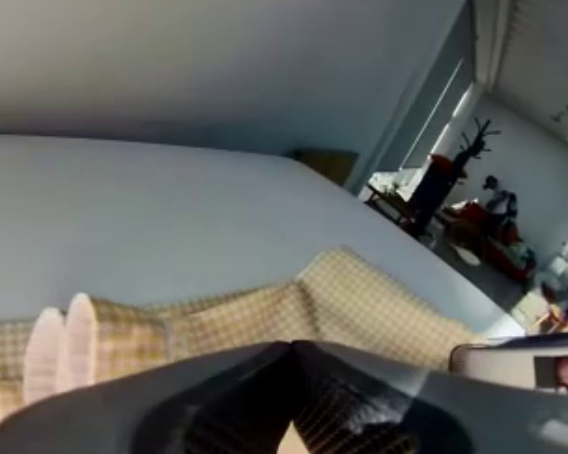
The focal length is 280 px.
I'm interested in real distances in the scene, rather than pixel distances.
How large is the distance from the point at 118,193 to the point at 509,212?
527.2cm

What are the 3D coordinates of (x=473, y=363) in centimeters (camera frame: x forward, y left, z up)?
(15.7, -12.5, -9.3)

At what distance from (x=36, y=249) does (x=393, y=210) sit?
2.001 metres

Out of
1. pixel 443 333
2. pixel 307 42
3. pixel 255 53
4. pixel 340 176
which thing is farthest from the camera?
pixel 340 176

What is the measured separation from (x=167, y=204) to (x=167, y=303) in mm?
132

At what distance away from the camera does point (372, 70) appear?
3.140 ft

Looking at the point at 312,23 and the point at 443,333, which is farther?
the point at 312,23

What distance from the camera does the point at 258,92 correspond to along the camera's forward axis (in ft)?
2.072

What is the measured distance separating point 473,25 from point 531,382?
3470 millimetres

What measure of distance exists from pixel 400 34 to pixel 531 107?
4.556m

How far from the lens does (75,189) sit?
250mm

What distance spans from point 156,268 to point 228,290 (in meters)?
0.065

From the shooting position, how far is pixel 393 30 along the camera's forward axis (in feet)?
2.868

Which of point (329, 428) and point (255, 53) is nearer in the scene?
point (329, 428)

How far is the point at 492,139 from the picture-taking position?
12.945ft

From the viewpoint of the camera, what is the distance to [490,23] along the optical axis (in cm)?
198.3

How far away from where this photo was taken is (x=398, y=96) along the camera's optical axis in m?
1.324

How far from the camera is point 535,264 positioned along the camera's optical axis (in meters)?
3.924

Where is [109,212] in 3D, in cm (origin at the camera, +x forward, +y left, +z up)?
(25.1, 17.1, 1.3)

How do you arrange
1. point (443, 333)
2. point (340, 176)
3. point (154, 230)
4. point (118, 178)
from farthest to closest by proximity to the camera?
point (340, 176) > point (118, 178) > point (154, 230) > point (443, 333)

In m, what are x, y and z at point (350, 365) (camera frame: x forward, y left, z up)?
(0.078, -0.019, -0.041)

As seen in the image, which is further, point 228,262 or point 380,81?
point 380,81

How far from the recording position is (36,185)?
8.93 inches
